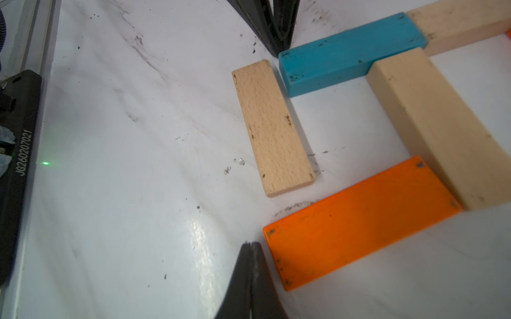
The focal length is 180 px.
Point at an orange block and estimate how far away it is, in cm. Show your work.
Position in the image: (403, 200)
Edge pixels: (274, 260), (441, 182)
Size in the image = sqrt((441 - 274)^2 + (260 - 182)^2) = 184 px
Real size: about 8.8 cm
Depth = focal length * real size / size in the image = 180 * 8.8 / 184 = 8.6 cm
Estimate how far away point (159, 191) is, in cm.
12.5
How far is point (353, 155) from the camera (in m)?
0.110
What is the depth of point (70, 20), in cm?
22.8
